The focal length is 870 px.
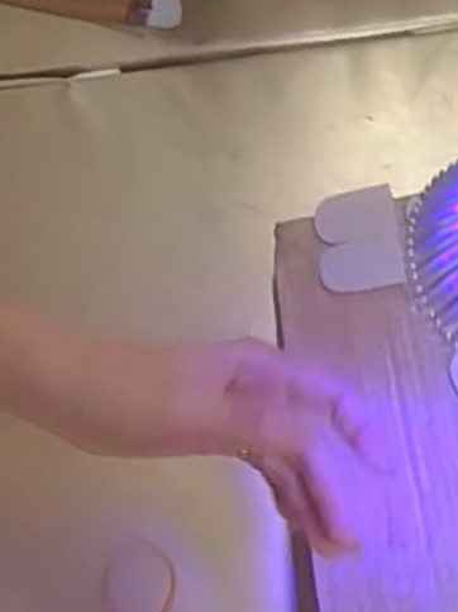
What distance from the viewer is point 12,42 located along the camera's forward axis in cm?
60.2

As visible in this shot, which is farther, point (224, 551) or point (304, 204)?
point (304, 204)

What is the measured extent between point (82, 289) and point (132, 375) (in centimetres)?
17.8

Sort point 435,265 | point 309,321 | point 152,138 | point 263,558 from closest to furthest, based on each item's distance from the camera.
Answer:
point 435,265
point 263,558
point 309,321
point 152,138

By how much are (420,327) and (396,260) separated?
43 mm

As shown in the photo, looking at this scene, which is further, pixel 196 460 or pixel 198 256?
pixel 198 256

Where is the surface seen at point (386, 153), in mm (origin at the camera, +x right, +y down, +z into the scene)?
(99, -95, 539)

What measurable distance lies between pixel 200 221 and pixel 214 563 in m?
0.200

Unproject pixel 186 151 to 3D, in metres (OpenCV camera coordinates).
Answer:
(-0.026, -0.097, 0.545)

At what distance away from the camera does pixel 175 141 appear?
547 mm

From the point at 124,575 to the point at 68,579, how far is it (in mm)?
28

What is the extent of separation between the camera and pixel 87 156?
542 mm

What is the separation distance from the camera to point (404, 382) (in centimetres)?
46.1

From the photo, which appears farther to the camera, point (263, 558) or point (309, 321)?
point (309, 321)

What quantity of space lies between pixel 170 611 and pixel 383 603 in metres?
0.110

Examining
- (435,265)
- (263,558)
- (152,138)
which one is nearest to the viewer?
(435,265)

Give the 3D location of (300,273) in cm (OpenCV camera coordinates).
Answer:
(4.2, -1.9, 50.5)

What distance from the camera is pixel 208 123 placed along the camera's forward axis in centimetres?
55.3

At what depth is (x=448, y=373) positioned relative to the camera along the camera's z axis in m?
0.451

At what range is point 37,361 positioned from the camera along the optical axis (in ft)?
1.220

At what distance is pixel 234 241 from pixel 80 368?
0.187 m

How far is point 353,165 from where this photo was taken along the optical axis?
0.537 meters

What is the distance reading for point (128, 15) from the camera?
580mm
